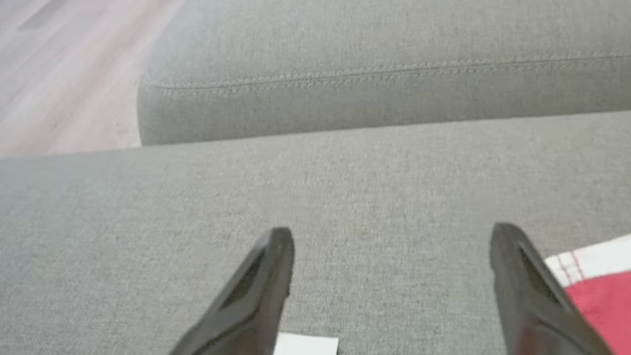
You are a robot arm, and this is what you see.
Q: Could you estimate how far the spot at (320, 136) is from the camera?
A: The spot at (320, 136) sits about 33.8 cm away.
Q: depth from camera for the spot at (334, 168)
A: It's 28.6 cm away.
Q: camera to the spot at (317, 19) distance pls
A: Looks like 46.2 cm.
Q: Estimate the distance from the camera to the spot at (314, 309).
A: Around 20.5 cm.
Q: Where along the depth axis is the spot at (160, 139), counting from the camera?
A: 49.6 cm from the camera.
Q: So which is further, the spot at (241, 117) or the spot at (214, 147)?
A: That would be the spot at (241, 117).
